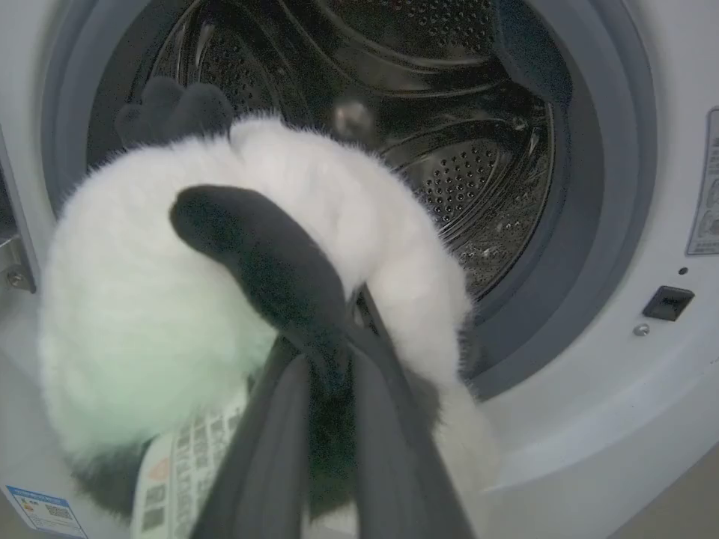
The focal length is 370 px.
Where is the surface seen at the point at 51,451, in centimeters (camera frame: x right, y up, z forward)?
(-29.0, -17.1, 31.8)

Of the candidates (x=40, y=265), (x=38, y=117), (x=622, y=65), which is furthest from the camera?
(x=40, y=265)

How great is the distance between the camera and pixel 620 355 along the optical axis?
0.252 metres

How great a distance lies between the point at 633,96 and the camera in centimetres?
17.4

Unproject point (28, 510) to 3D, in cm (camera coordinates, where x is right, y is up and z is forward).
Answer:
(-38.3, -28.0, 38.1)

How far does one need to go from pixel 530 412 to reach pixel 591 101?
21.8cm

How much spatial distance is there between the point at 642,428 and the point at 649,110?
0.214 metres

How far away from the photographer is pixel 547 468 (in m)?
0.287

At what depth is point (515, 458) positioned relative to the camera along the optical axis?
0.298 meters

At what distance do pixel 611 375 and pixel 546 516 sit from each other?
0.160 meters

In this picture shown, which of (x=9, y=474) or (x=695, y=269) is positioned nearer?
(x=695, y=269)

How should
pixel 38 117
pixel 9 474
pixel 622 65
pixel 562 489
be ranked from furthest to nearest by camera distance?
pixel 9 474 → pixel 562 489 → pixel 38 117 → pixel 622 65

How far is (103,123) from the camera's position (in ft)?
0.675

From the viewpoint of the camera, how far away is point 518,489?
11.82 inches

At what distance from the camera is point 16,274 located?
23.7 centimetres

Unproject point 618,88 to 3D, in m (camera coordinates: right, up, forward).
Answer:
(0.118, 0.083, 0.172)

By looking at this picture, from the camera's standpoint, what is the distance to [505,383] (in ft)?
0.880

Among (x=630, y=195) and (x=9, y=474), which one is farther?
(x=9, y=474)

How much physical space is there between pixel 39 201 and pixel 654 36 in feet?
1.119

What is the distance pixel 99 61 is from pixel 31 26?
37mm

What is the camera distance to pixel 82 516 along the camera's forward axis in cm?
37.9

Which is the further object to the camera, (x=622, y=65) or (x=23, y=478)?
(x=23, y=478)

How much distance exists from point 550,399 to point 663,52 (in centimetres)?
22.3
